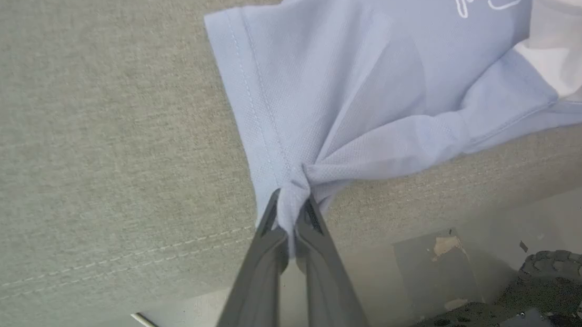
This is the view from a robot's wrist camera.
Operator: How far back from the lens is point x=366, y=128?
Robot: 147mm
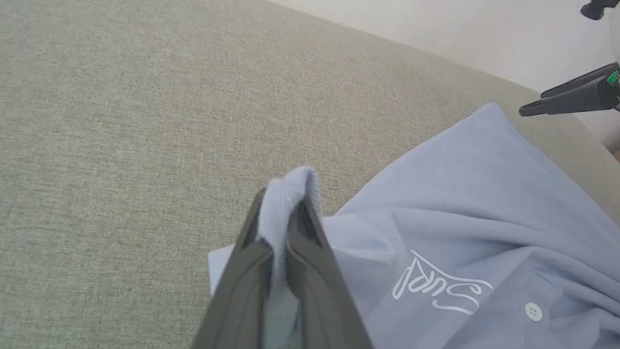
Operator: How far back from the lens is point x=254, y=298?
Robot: 67mm
